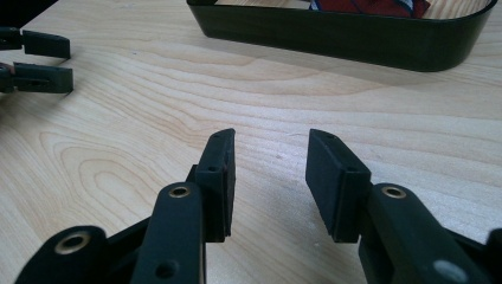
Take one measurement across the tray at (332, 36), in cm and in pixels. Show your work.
True size ≈ 18.1 cm
Edge pixels: (206, 36), (478, 36)
Size in the image = 478 - 206 = 272 px
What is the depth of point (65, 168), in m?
0.181
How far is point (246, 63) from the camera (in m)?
0.187
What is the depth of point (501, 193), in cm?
9.7
